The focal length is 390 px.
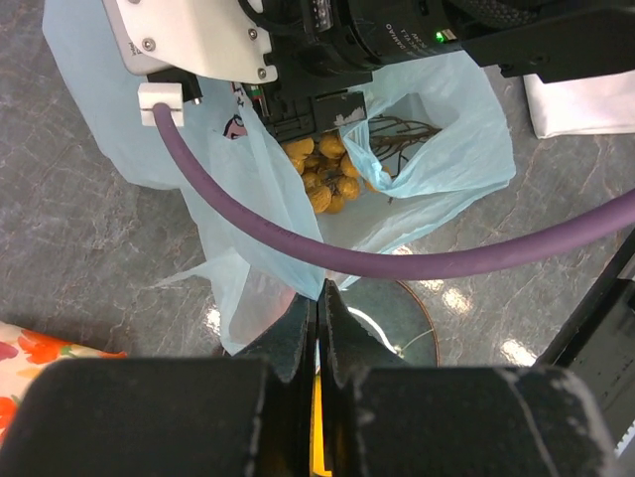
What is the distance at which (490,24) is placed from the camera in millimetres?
128

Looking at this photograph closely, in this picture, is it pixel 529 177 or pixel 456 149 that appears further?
pixel 529 177

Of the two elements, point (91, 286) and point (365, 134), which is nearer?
point (365, 134)

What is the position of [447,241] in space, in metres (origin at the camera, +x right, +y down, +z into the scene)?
(0.132, 0.002, 0.410)

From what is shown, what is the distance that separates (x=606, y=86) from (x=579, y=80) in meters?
0.04

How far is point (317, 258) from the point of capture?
0.11 m

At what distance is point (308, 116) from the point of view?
0.804 ft

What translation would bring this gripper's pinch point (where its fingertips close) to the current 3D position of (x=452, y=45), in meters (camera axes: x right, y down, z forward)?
(0.054, -0.096, 0.005)

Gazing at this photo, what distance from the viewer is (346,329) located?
0.314 ft

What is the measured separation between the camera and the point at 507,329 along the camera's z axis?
42.9 centimetres

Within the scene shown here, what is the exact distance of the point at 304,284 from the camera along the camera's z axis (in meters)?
0.13

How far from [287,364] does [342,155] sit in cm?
26.7

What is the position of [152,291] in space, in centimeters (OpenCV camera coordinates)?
(-15.9, 4.8, 36.0)

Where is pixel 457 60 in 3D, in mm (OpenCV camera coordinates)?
(97, -130, 280)

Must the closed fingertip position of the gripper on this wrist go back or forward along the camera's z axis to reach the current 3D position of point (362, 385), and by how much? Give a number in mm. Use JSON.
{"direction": "back", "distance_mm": 116}

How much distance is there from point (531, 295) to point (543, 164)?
14.6 centimetres

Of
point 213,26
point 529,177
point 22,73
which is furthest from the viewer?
point 529,177

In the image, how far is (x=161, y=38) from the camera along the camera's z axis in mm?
176

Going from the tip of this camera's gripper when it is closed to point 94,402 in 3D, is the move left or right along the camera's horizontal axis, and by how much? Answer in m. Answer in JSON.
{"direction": "left", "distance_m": 0.017}

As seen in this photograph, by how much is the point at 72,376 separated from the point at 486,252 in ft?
0.29

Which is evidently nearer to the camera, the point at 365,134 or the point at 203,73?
the point at 203,73

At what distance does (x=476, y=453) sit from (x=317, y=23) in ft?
0.65

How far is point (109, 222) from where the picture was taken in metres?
0.35

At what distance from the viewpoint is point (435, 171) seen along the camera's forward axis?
0.974 ft

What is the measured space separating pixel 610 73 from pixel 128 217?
0.36m

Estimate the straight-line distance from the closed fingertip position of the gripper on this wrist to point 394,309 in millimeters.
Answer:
254

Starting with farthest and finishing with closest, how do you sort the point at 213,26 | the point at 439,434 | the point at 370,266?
the point at 213,26 > the point at 370,266 > the point at 439,434
